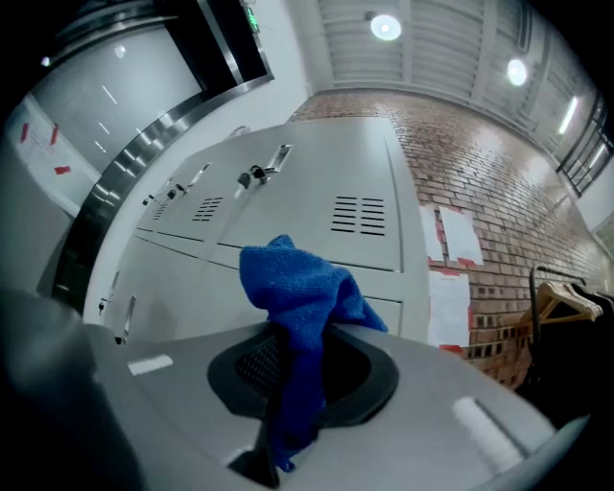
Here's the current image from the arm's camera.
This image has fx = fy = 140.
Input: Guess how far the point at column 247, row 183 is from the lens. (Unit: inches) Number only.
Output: 9
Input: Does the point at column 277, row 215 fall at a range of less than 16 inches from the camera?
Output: yep
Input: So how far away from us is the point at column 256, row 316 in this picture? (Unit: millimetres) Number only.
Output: 147
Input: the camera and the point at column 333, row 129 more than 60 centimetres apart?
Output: nope
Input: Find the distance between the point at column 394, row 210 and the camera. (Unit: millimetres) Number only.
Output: 170
